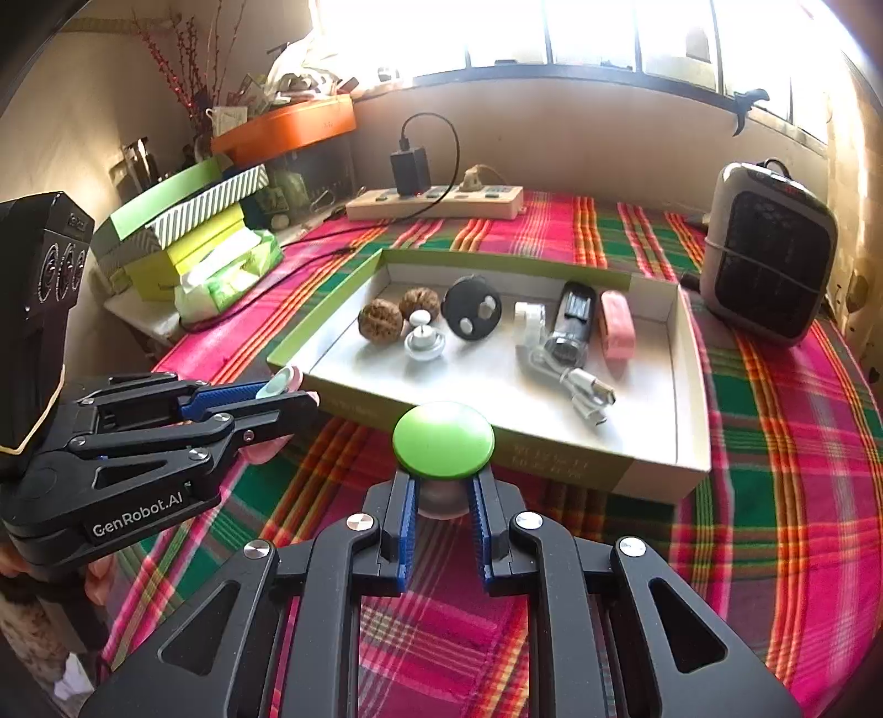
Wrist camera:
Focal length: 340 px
width across the green-capped knob (inches)	1.3
distance camera to the pink clip at [617, 327] (inches)	7.2
d(the pink clip at [617, 327], the black round fob at [470, 305]) (inches)	3.7
